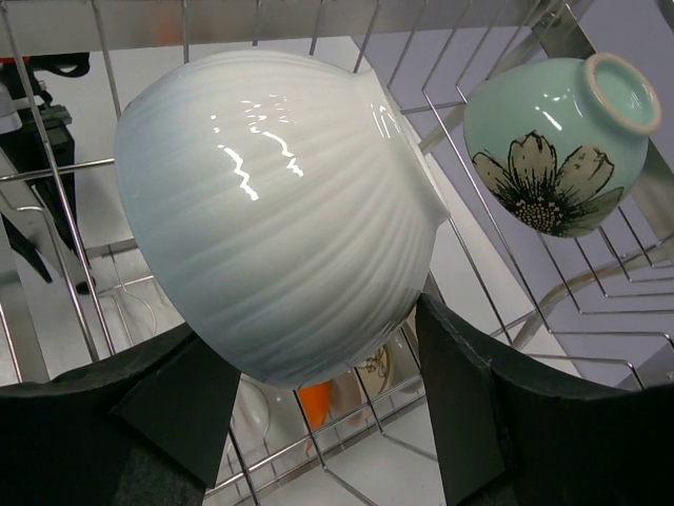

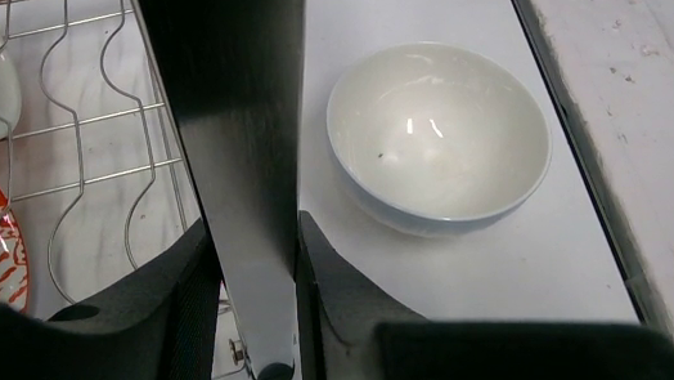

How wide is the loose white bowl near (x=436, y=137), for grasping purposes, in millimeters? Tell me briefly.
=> 116 mm
